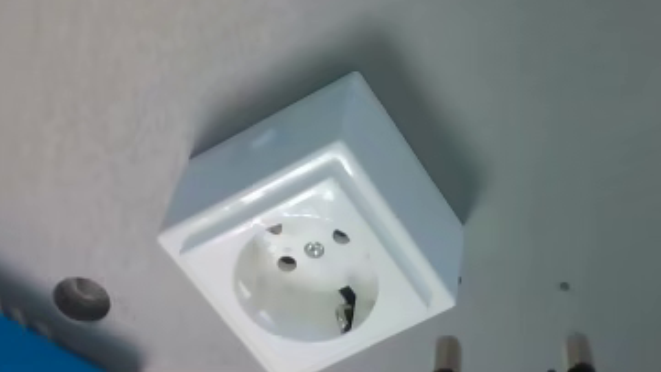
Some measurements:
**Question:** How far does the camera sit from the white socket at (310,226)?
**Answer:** The depth is 316 mm.

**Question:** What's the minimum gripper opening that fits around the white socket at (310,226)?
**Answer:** 71 mm or so.

